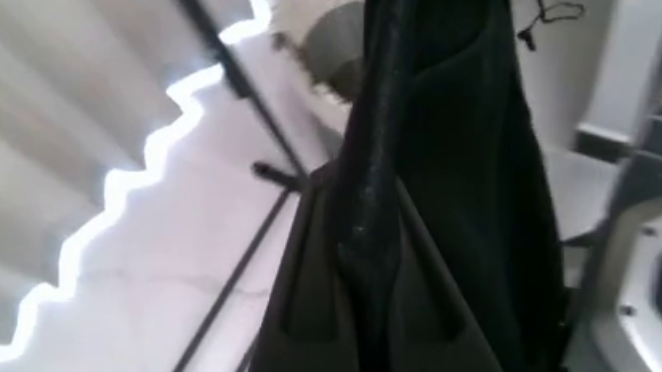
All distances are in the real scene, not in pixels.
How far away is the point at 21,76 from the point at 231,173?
57.1 centimetres

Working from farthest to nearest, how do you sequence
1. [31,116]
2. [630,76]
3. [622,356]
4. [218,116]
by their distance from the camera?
[218,116]
[31,116]
[630,76]
[622,356]

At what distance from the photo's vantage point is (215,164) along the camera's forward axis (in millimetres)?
1496

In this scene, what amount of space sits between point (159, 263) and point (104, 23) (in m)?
0.630

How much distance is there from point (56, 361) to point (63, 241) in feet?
1.066

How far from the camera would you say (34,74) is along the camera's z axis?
1.171 meters

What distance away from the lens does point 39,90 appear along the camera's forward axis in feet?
3.937

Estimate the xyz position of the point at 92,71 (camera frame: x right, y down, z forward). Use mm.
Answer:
(-606, -291, 1294)

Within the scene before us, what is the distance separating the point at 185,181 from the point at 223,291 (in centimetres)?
36.6

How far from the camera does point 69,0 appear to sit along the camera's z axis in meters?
1.168

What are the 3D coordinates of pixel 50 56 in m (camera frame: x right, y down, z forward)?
(-0.654, -0.301, 1.181)

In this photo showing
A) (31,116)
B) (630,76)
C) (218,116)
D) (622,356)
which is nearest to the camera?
(622,356)

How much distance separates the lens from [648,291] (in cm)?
36.9

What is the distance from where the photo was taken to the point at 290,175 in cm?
139.2

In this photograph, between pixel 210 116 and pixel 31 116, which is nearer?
pixel 31 116

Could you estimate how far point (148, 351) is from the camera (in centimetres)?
126.6

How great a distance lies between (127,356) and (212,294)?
26.1 centimetres

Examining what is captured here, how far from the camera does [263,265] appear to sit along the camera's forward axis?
4.287 feet

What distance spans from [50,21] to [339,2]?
26.06 inches

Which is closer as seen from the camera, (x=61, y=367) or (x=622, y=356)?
(x=622, y=356)

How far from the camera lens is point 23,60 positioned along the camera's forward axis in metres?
1.136

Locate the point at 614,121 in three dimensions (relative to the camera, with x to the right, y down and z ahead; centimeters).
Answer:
(57.2, -13.1, 108.7)

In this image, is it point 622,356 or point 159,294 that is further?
point 159,294
